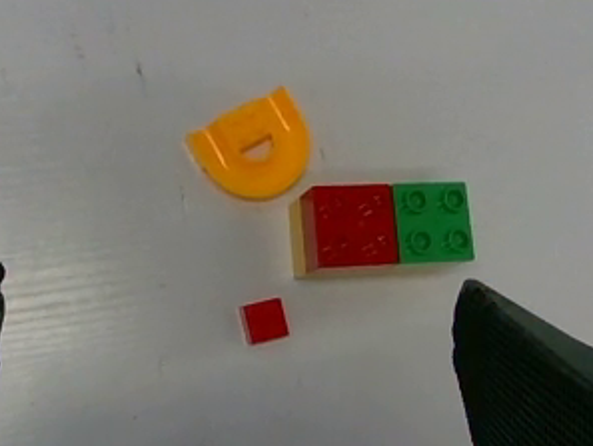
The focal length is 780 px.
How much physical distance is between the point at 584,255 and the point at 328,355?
13.1 centimetres

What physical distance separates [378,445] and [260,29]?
18.6 centimetres

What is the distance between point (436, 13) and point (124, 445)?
0.780ft

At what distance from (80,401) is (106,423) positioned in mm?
13

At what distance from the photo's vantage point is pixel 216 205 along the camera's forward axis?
0.327m

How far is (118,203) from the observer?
1.042 ft

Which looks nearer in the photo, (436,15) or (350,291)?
(350,291)

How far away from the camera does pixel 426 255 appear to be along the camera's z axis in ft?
1.005

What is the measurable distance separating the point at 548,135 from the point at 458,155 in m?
0.048

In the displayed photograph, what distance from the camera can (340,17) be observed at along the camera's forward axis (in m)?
0.357

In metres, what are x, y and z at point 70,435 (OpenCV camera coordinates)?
(-0.087, 0.081, 0.298)

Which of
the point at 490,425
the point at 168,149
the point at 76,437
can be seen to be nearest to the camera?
the point at 490,425

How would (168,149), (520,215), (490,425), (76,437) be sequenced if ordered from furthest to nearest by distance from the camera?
1. (520,215)
2. (168,149)
3. (76,437)
4. (490,425)

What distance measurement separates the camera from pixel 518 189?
0.364m

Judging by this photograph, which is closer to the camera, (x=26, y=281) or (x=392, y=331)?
(x=26, y=281)

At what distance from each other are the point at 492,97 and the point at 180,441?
0.684 ft

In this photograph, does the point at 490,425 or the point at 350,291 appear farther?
the point at 350,291

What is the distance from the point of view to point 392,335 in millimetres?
337

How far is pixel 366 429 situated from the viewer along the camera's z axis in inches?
12.87

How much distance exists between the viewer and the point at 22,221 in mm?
307

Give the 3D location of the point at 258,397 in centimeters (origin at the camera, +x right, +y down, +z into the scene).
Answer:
(-1.6, 7.0, 31.8)

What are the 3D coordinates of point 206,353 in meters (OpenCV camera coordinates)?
(-0.037, 0.052, 0.316)

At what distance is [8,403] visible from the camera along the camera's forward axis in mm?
294
